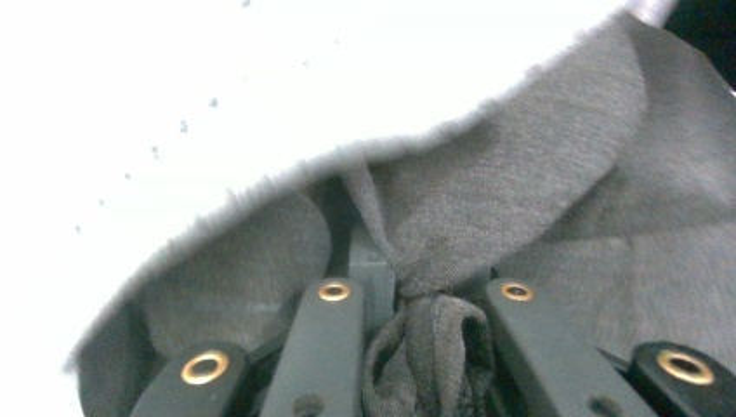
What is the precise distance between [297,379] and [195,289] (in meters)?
0.05

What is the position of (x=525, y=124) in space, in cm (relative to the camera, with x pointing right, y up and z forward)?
(4.6, 2.5, 11.1)

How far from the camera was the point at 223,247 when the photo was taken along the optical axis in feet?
0.32

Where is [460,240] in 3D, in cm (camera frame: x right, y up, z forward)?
(2.2, -0.7, 8.9)

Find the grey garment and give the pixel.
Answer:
(434, 334)

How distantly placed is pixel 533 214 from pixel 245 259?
73mm

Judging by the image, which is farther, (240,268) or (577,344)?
(240,268)

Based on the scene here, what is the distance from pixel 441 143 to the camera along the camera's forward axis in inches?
4.18

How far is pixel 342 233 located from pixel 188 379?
0.05m

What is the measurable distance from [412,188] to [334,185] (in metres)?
0.02

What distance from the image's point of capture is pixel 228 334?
0.295ft

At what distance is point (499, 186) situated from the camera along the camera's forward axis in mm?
95

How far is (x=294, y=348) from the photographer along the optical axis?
6.1cm

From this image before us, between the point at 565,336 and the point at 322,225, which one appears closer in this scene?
the point at 565,336

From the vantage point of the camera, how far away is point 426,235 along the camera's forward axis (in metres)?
0.09

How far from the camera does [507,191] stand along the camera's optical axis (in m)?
0.10

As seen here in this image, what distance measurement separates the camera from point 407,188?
0.10m
